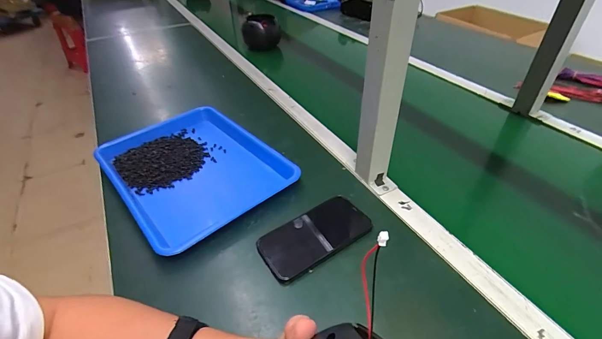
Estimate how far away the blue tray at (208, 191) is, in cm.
56.8
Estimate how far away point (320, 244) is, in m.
0.446
